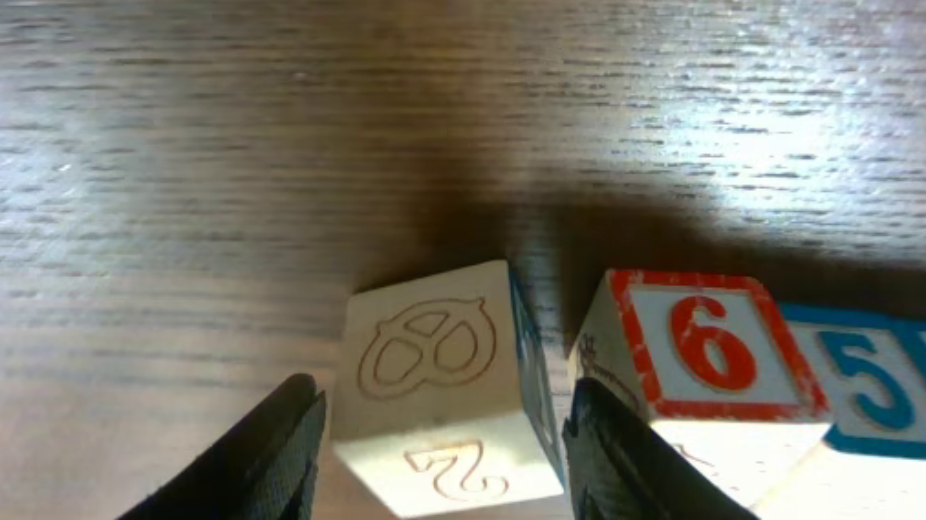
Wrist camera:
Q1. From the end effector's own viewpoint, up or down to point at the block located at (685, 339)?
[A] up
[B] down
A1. [A] up

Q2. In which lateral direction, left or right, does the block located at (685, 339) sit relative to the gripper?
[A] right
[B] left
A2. [A] right

